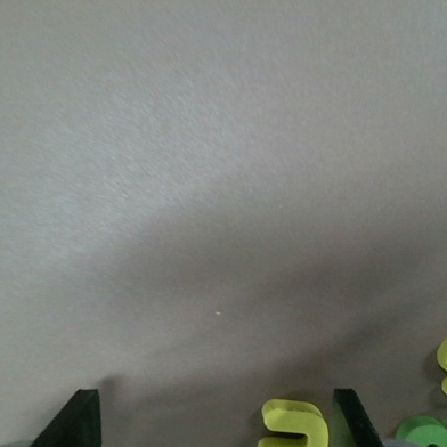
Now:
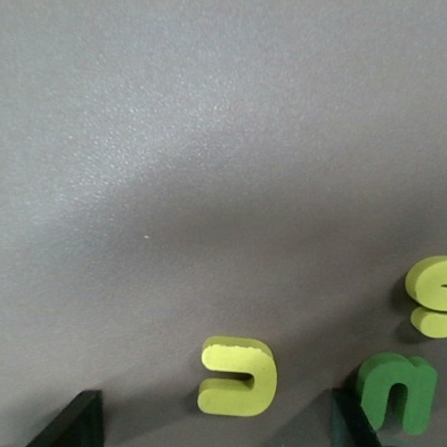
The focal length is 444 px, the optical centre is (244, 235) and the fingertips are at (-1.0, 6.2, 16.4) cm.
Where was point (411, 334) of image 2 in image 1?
[442, 400]
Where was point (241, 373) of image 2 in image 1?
[297, 433]
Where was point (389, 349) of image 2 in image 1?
[424, 413]
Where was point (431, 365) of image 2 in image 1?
out of view
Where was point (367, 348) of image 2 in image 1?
[405, 411]
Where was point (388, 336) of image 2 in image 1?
[422, 402]
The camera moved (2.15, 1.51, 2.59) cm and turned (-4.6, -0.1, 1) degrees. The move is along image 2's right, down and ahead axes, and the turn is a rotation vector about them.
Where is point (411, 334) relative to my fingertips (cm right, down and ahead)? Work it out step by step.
In image 1: (442, 400)
Lens distortion: small
Without the rotation = (442, 400) rotated by (4.6, 0.1, -1) degrees = (440, 357)
Parallax in x = 440 − 411 = 29 px
Pixels from centre = 440 − 244 = 196 px
Depth = (focal length × move right − pixels from centre × move ahead) / parallax = (444 × 2.15 − 196 × 2.59) / 29 = (954.6 − 507.64) / 29 = 446.96 / 29 = 15.4 cm
Right of the camera = (x − centre x) × depth / focal length = (411 − 244) × 15.4 / 444 = 5.8 cm
Down from the camera = (y − centre y) × depth / focal length = (334 − 235) × 15.4 / 444 = 3.4 cm
Offset = (right, down, depth) − fingertips = (5.8, 3.4, 15.4) − (-1.0, 6.2, 16.4) = (6.8, -2.8, -1.0) cm
Would closing now pinch that exact spot? no
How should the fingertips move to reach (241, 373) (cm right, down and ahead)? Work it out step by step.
In image 1: (297, 433)
Lens distortion: small
Without the rotation = (297, 433) rotated by (4.6, 0.1, -1) degrees = (299, 391)
Parallax in x = 299 − 241 = 58 px
Pixels from centre = 299 − 244 = 55 px
Depth = (focal length × move right − pixels from centre × move ahead) / parallax = (444 × 2.15 − 55 × 2.59) / 58 = (954.6 − 142.45) / 58 = 812.15 / 58 = 14.0 cm
Right of the camera = (x − centre x) × depth / focal length = (241 − 244) × 14.0 / 444 = -0.1 cm
Down from the camera = (y − centre y) × depth / focal length = (373 − 235) × 14.0 / 444 = 4.4 cm
Offset = (right, down, depth) − fingertips = (-0.1, 4.4, 14.0) − (-1.0, 6.2, 16.4) = (0.9, -1.8, -2.4) cm
Would closing now pinch that exact spot? no
